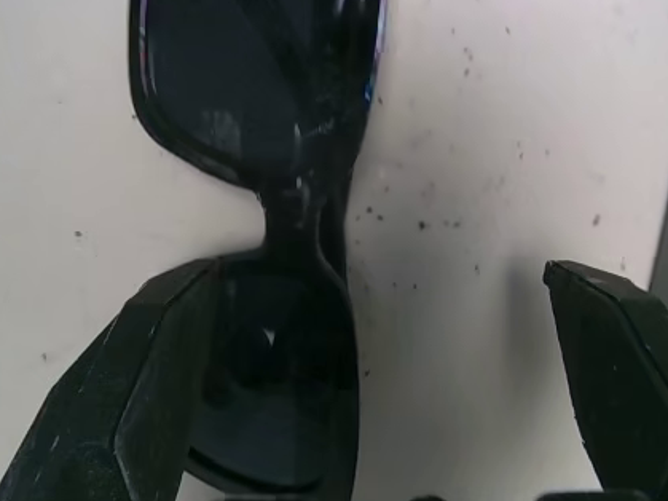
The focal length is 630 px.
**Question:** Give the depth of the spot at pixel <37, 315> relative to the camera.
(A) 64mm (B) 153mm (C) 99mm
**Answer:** B

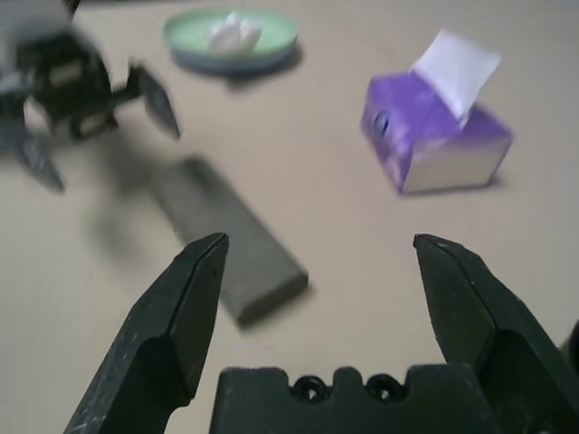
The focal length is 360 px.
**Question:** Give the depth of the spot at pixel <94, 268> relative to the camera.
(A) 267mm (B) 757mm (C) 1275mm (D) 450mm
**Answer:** A

